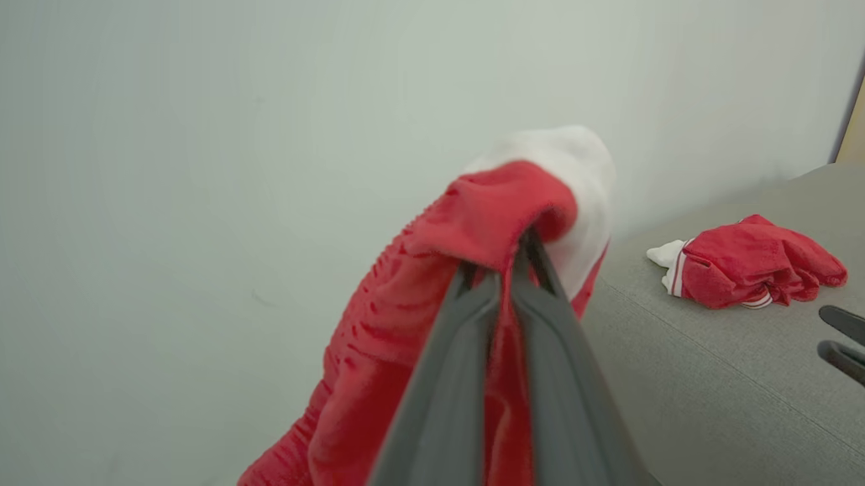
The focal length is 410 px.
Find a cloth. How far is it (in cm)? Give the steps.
Location: (749, 264)
Edges: (663, 283), (824, 248)
Apparent span = sqrt((824 - 663)^2 + (283 - 248)^2) = 165 px
Physical span: about 21.3 cm
Depth = focal length * physical span / apparent span = 410 * 21.3 / 165 = 52.9 cm
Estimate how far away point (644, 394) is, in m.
0.56
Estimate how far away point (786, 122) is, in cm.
115.5
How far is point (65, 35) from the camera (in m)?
0.33
